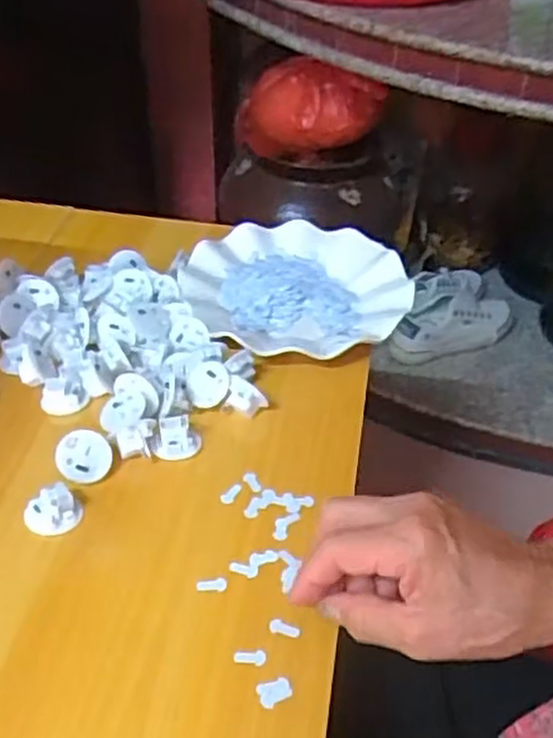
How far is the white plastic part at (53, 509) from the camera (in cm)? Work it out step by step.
Edges: (31, 533), (73, 492)
Real span: about 3.5 cm
Apparent span = sqrt((73 - 31)^2 + (533 - 492)^2) = 59 px
Focal length: about 760 px
Depth = focal length * real span / apparent span = 760 * 3.5 / 59 = 45.1 cm
